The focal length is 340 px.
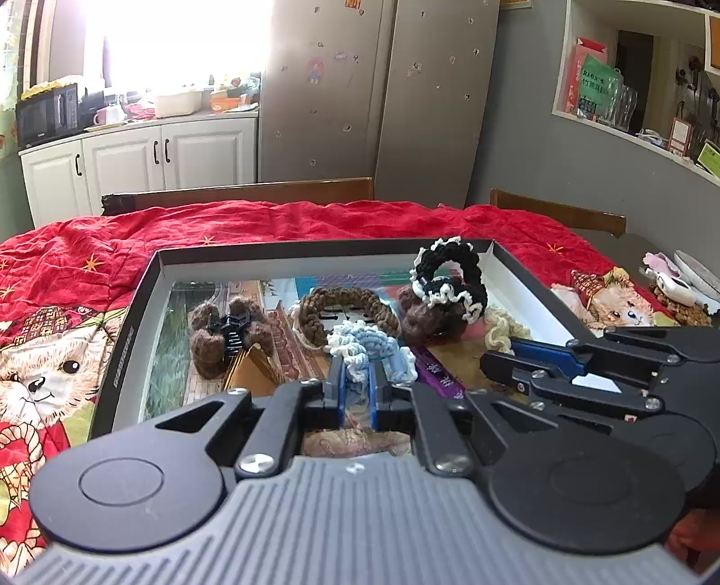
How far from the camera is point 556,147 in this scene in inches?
39.14

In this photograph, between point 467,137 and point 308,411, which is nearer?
point 308,411

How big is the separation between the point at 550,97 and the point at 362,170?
809 mm

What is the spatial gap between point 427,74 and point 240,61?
1.057 m

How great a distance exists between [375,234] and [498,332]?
0.231 meters

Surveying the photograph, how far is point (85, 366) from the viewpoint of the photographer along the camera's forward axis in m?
0.175

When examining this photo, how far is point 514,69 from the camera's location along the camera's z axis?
1082 millimetres

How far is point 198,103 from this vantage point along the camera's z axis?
135.2 centimetres

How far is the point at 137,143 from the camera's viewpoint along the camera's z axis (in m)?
1.210

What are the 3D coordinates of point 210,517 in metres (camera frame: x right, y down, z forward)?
(-0.025, 0.039, 0.043)

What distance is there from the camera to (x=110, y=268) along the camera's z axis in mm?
267

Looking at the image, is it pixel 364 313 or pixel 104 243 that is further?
pixel 104 243

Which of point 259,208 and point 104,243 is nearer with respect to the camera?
point 104,243

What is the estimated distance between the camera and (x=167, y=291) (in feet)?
0.794

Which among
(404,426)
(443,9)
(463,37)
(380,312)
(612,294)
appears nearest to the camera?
(404,426)

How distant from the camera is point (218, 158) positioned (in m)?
1.389

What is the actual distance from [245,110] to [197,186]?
42.1 cm

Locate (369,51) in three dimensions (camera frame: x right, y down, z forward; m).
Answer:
(0.048, -0.843, 0.994)

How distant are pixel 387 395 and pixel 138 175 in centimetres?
168.7

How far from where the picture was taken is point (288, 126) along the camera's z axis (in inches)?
42.85

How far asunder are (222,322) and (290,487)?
0.512 feet

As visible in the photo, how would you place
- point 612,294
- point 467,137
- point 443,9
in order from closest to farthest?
point 612,294 < point 443,9 < point 467,137

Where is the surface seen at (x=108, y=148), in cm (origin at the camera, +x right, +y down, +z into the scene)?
(-117.2, -65.0, 116.4)
